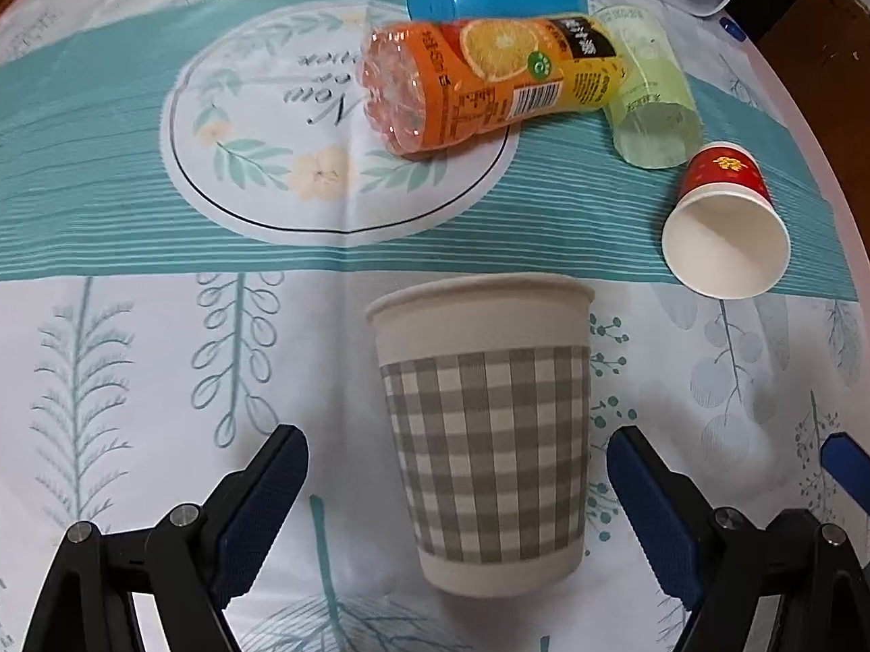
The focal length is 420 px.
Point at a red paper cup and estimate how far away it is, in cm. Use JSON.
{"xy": [726, 244], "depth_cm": 18.7}
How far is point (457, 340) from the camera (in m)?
0.099
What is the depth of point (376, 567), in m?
0.131
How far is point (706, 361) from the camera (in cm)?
19.5
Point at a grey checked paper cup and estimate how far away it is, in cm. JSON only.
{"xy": [482, 360], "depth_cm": 9.8}
